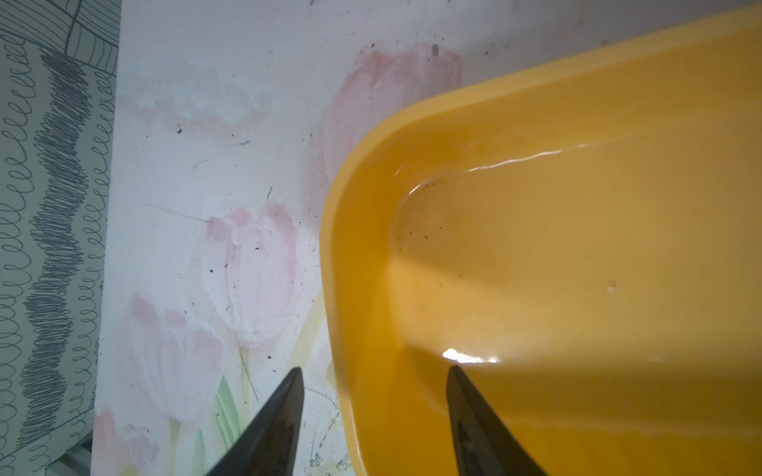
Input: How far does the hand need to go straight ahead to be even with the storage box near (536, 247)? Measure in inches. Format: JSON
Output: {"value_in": 2.4}
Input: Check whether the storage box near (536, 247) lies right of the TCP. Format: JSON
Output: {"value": true}
